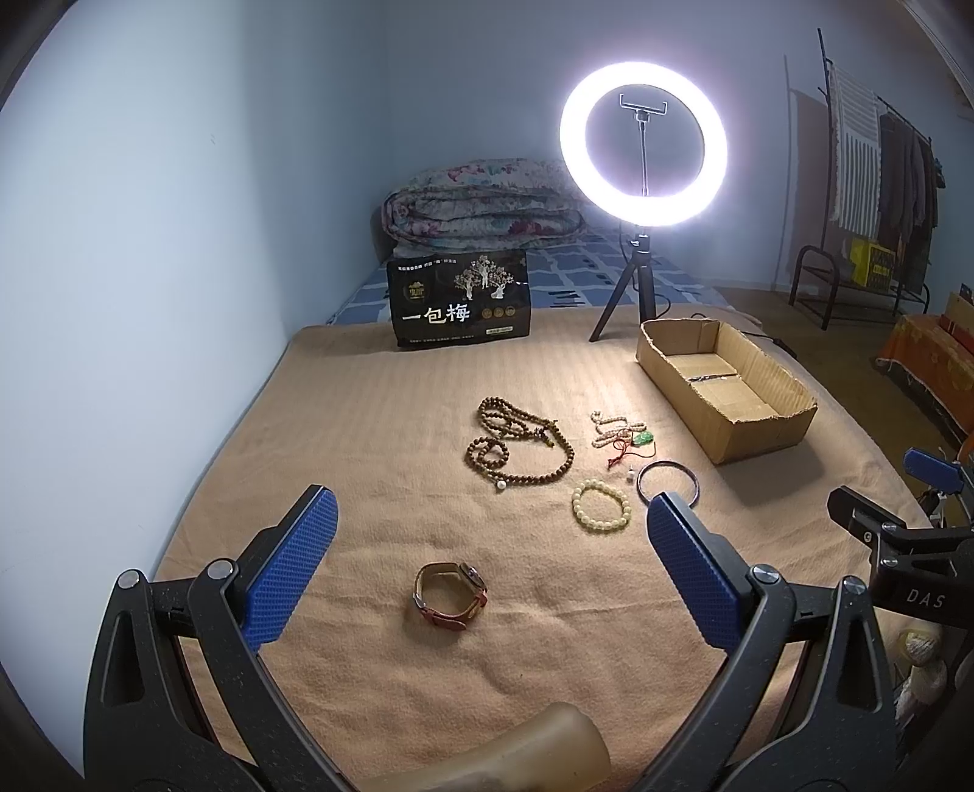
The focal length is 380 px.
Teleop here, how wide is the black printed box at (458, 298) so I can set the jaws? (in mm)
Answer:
Roughly 149mm.
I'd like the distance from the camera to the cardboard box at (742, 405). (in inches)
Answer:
It's 16.8in away.
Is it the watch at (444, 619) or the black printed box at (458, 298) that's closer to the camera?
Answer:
Should be the watch.
